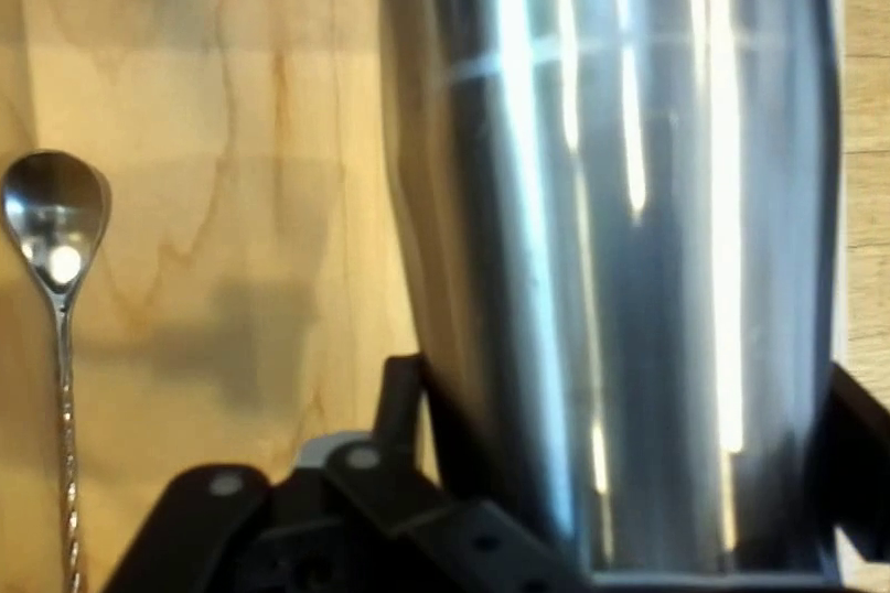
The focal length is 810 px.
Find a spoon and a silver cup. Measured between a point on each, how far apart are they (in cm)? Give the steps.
Spoon: pixel (51, 183), depth ≈ 23.2 cm
Silver cup: pixel (610, 62), depth ≈ 12.1 cm
Difference in the image plane ≈ 13.9 cm
Depth difference = 23.2 − 12.1 = 11.1 cm
Total distance = √(difference in the image plane² + depth difference²) = √(13.9² + 11.1²) = 17.8 cm
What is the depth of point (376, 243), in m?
0.28
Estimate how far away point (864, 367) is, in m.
1.16
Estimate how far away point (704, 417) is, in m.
0.13
